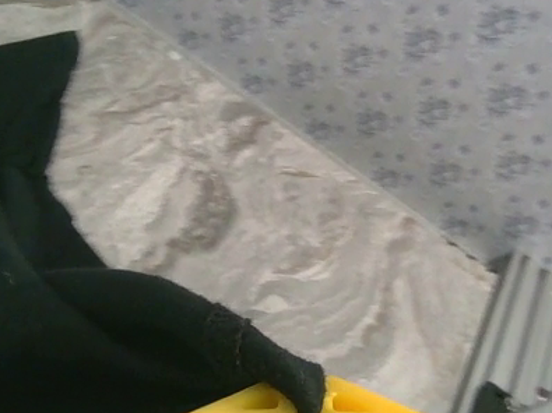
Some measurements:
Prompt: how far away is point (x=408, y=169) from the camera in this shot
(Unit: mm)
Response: 728

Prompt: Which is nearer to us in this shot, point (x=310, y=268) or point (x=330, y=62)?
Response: point (x=310, y=268)

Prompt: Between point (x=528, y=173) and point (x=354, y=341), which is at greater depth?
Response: point (x=528, y=173)

